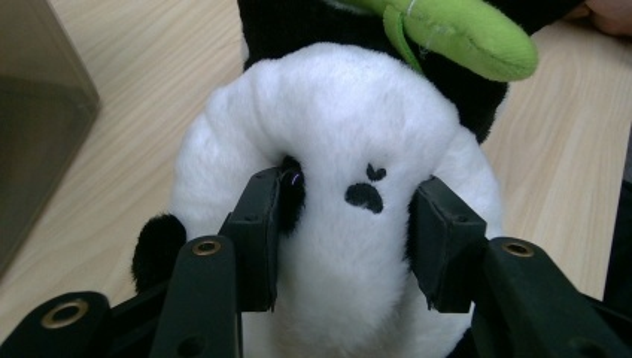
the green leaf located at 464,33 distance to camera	0.082 m
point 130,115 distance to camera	0.216 m
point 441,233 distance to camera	0.073 m
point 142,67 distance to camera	0.236 m
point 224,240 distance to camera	0.070 m
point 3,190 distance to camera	0.156 m
